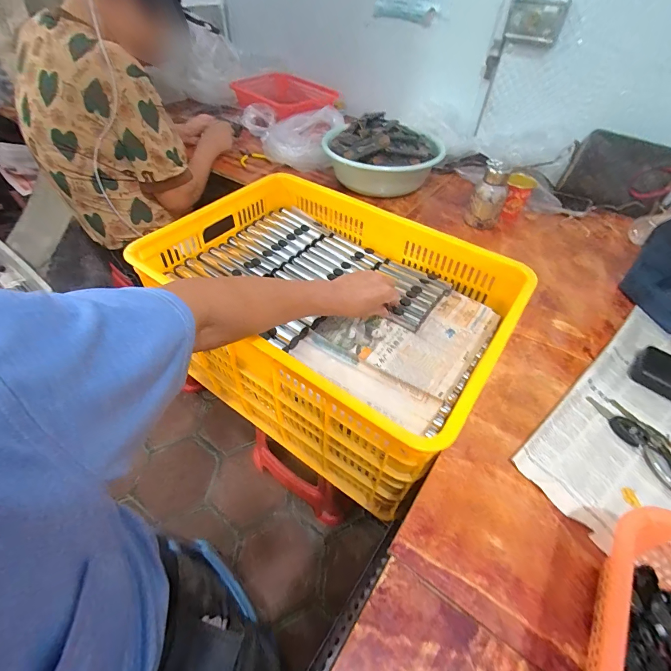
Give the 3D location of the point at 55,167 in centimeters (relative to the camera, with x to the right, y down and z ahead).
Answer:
(-58.5, -35.2, 74.4)

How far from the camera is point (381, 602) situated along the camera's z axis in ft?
1.168

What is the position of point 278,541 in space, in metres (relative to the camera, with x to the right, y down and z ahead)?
(-0.157, 0.567, 0.980)

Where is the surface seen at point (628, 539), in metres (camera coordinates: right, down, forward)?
(0.265, 0.185, 0.321)

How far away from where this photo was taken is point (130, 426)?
0.265 meters

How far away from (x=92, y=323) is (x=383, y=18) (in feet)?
4.049

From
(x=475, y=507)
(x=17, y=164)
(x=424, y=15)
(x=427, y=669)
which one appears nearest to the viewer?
(x=427, y=669)

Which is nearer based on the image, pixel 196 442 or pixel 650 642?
pixel 650 642

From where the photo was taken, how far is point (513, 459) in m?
0.446

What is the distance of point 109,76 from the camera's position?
665 mm

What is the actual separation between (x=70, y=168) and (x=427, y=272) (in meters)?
0.769

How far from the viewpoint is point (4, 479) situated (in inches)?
6.59

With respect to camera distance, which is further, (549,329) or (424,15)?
(424,15)

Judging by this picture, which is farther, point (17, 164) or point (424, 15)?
point (17, 164)

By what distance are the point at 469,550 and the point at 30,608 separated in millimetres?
379

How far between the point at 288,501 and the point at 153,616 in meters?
0.710

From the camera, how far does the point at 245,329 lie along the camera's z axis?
1.430 ft

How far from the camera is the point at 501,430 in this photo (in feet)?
1.580

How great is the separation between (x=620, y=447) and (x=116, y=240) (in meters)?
1.037

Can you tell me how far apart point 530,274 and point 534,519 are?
1.201 ft

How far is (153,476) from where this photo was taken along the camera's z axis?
42.04 inches

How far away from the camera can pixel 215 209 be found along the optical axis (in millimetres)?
727

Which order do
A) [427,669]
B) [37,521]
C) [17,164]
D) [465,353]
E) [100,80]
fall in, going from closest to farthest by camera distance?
[37,521] → [427,669] → [465,353] → [100,80] → [17,164]
